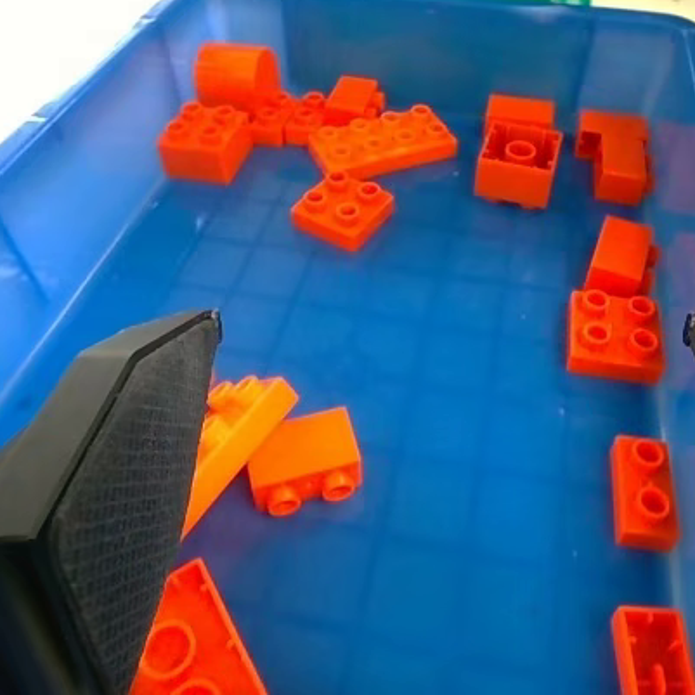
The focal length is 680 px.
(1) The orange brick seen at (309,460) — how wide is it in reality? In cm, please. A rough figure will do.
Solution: 3
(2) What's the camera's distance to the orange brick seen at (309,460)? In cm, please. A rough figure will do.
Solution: 18
